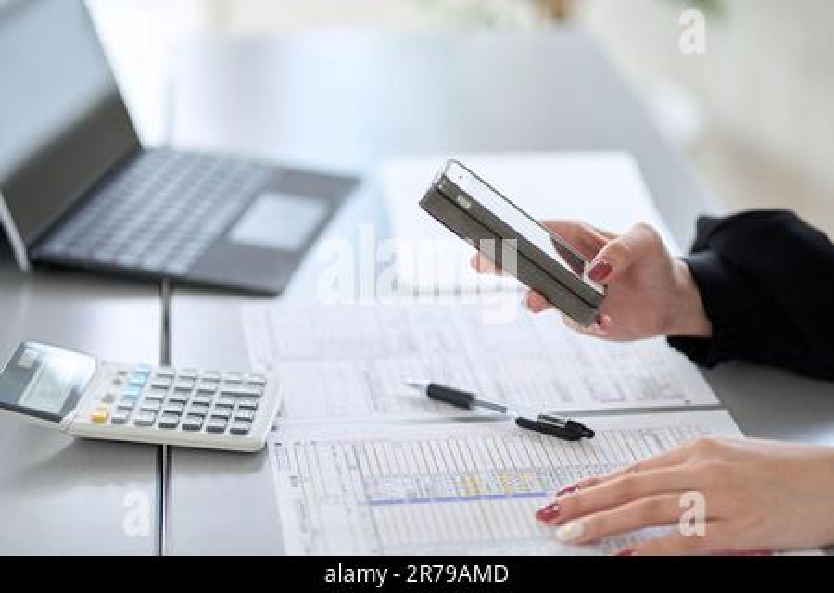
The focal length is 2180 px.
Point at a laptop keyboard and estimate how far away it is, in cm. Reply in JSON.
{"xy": [160, 212], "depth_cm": 159.7}
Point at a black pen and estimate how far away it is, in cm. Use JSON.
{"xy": [521, 419], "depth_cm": 137.0}
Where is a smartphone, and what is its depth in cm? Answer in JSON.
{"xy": [514, 241], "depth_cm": 135.1}
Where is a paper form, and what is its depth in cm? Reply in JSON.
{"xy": [454, 358], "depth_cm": 145.0}
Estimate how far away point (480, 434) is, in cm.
136.3
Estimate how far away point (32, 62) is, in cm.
151.3
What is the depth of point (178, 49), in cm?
191.5
